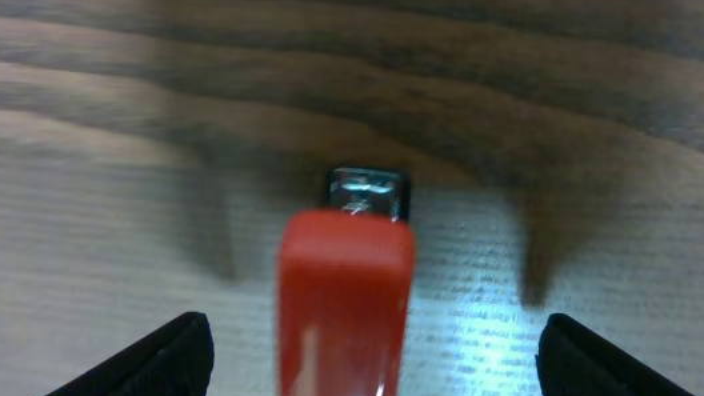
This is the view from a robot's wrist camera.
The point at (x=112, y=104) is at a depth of 98 millimetres.
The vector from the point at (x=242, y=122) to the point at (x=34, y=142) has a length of 53 millimetres.
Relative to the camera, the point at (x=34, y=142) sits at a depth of 105 millimetres.
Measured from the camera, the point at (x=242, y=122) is 95 millimetres away.
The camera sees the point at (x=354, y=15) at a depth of 83 millimetres.
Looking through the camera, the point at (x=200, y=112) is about 96 millimetres away.
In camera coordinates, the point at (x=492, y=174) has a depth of 91 millimetres.
